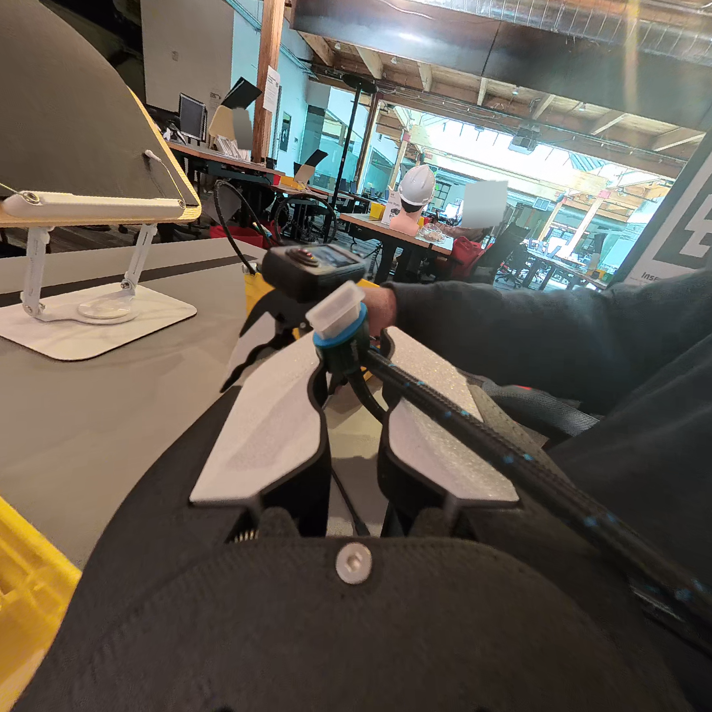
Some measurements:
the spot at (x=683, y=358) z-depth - 28.3 cm.
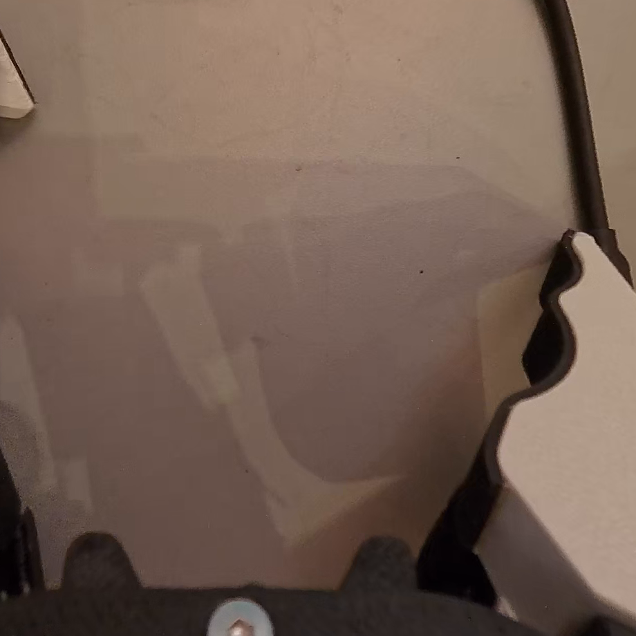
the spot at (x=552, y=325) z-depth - 10.2 cm.
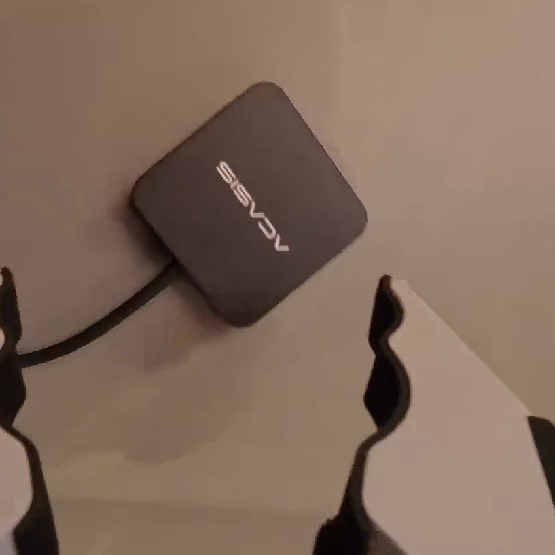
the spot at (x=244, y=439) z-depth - 19.8 cm.
